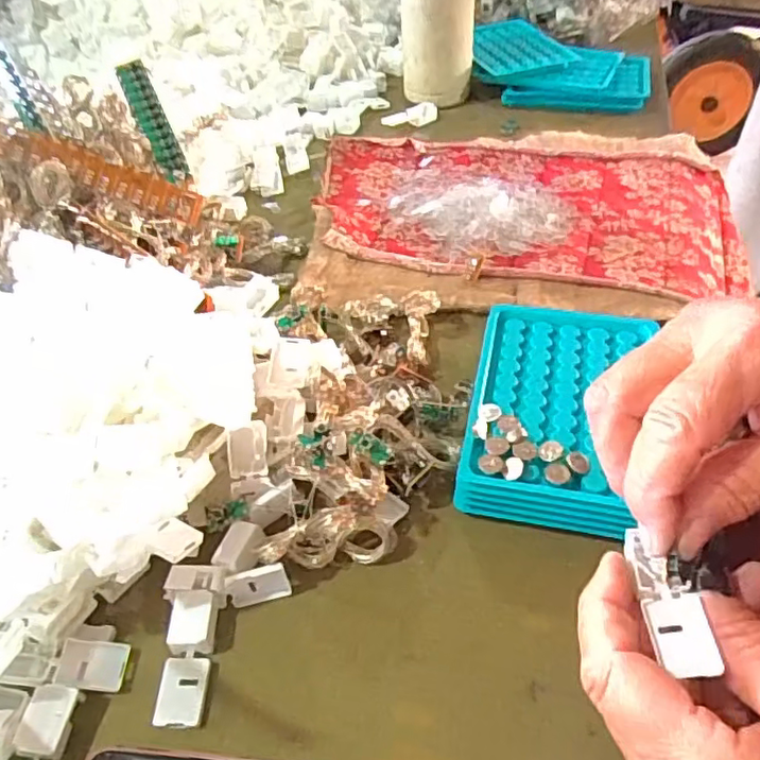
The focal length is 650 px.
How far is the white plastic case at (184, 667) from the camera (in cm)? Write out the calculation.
Edge pixels: (199, 589), (175, 728)
Actual span ≈ 6.1 cm
Apparent span = sqrt((199 - 175)^2 + (728 - 589)^2) = 141 px
Depth = focal length * actual span / apparent span = 650 * 6.1 / 141 = 28.1 cm
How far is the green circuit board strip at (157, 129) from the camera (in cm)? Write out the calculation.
Edge pixels: (125, 63), (179, 182)
Actual span ≈ 9.4 cm
Apparent span = sqrt((179 - 125)^2 + (182 - 63)^2) = 131 px
Depth = focal length * actual span / apparent span = 650 * 9.4 / 131 = 46.6 cm
